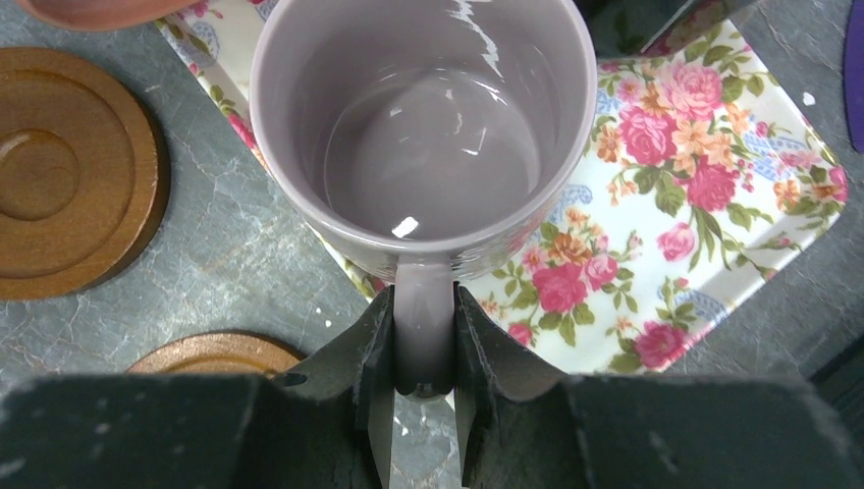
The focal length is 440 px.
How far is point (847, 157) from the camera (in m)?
0.23
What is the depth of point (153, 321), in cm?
19.7
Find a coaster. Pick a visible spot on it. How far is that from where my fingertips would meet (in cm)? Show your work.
Where the fingertips would meet: at (425, 295), depth ~ 15.0 cm
Coaster: at (85, 177), depth ~ 19.1 cm
Ahead = object depth - fingertip depth = 19.1 - 15.0 = 4.1 cm
Right of the fingertips ~ -14.9 cm
Down from the fingertips ~ -4.7 cm
Total distance = sqrt(ahead**2 + right**2 + down**2) = sqrt(4.1**2 + (-14.9)**2 + (-4.7)**2) = 16.2 cm
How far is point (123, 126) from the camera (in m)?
0.19
